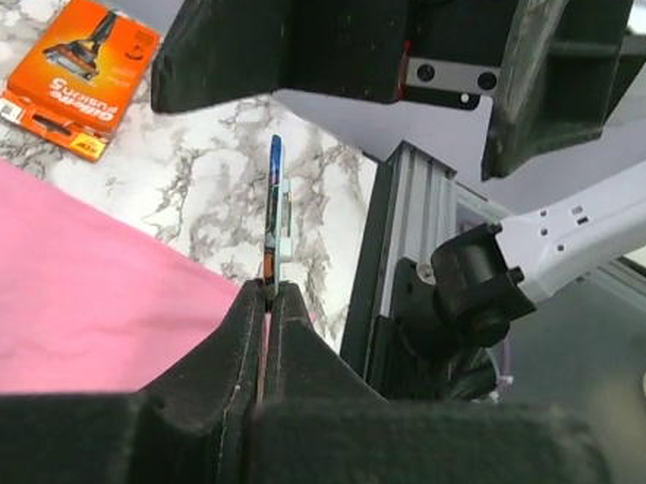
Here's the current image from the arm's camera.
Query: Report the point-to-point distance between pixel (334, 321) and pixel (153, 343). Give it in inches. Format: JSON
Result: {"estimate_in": 7.2}
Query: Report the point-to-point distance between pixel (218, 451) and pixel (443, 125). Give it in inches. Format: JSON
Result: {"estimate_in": 30.2}
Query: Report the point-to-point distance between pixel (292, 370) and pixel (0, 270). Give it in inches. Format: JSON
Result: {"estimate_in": 15.7}
